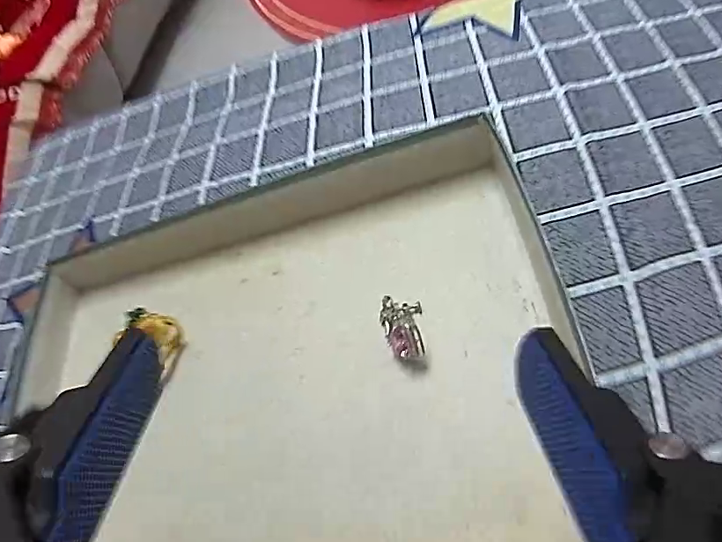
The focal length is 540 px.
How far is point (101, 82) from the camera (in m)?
1.339
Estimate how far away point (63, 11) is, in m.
1.317
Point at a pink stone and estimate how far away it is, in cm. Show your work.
Pixel: (402, 330)
Edge pixels: (399, 302), (406, 366)
Apparent size = sqrt((406 - 399)^2 + (366 - 302)^2) = 64 px
Real size ≈ 2.8 cm
Distance from the camera = focal length * real size / apparent size = 540 * 2.8 / 64 = 23.6 cm
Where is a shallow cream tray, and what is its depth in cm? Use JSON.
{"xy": [320, 461], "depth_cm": 20.8}
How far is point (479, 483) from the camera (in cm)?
18.0
